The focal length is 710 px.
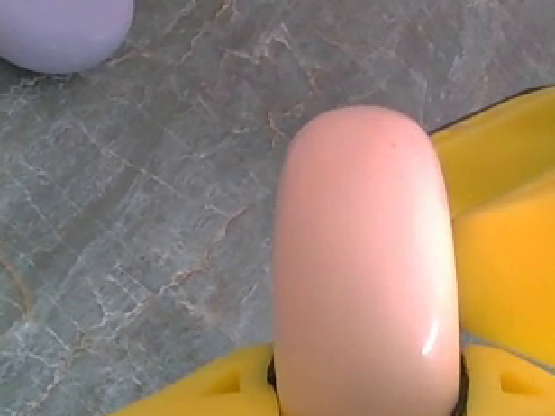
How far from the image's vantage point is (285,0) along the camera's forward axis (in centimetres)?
28.5

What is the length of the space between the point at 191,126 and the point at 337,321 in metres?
0.176

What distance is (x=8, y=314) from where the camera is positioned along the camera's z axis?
0.188m

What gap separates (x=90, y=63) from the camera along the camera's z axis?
206 mm

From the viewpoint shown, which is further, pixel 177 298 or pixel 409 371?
pixel 177 298

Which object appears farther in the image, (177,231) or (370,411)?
(177,231)

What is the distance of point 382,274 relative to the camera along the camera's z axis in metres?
0.070

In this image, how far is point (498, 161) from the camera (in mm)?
158

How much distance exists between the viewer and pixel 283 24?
0.919 feet

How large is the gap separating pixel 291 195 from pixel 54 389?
135 millimetres

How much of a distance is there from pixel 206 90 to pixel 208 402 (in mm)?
180

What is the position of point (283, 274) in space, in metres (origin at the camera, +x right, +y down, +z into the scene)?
(0.001, 0.007, 0.075)

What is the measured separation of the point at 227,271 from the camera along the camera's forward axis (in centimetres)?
23.3

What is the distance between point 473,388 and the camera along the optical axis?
7.6 centimetres

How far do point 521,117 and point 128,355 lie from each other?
0.123m

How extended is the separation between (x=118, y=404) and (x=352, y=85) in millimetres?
160

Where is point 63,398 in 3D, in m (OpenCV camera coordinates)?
(-0.053, 0.047, 0.192)

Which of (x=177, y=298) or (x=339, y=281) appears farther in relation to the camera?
(x=177, y=298)

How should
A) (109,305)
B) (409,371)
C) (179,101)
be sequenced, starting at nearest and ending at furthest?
(409,371) < (109,305) < (179,101)

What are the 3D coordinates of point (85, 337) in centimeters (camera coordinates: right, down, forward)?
(-5.0, 3.4, 19.9)

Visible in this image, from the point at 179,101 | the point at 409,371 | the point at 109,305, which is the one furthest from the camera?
the point at 179,101

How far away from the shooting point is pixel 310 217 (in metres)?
0.074

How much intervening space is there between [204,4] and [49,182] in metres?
0.092
